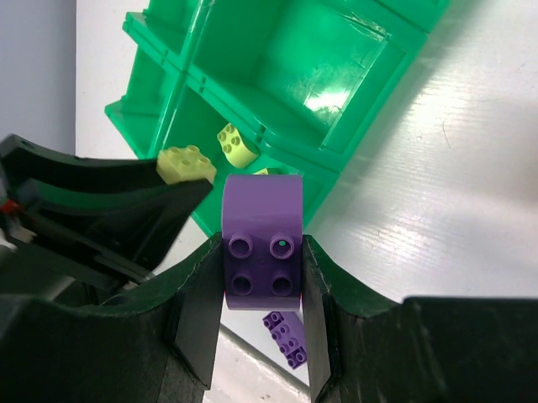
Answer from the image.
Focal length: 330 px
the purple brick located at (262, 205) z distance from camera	5 inches.
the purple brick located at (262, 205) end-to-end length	2 inches.
